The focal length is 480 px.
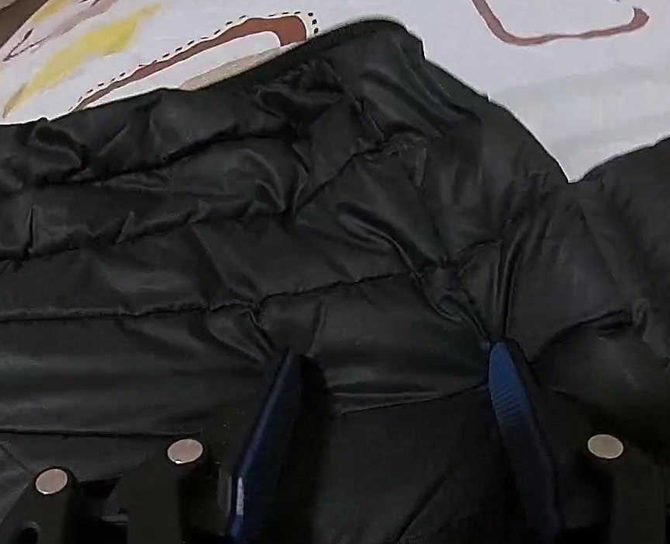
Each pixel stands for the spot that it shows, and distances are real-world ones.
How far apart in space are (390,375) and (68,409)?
0.110 m

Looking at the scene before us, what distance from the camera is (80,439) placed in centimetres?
13.5

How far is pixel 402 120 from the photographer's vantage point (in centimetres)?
17.2

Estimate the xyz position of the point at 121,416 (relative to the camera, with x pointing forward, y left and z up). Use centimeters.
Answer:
(13.8, 6.9, -4.6)

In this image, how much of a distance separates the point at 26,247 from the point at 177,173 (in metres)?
0.085

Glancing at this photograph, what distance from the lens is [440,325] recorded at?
0.135 m

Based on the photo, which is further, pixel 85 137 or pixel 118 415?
pixel 85 137

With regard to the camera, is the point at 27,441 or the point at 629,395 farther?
the point at 27,441

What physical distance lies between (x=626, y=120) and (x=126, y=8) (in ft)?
2.176

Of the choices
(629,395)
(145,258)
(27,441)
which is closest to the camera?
(629,395)

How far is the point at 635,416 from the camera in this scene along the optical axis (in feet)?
0.318

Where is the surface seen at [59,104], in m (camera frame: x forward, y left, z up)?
(0.387, 0.271, 0.153)

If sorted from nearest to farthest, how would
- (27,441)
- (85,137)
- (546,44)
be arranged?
(27,441)
(85,137)
(546,44)

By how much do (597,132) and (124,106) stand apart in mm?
216

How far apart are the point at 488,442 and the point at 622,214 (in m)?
0.076

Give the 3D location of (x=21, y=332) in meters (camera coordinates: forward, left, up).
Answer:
(0.161, 0.126, -0.025)

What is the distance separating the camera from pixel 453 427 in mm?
116

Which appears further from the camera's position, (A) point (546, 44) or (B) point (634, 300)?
(A) point (546, 44)

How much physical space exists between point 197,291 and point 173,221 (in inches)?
1.50

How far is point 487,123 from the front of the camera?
6.26 inches

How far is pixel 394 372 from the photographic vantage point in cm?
12.8

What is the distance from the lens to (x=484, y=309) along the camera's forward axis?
0.434 feet

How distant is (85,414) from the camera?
14.0 cm
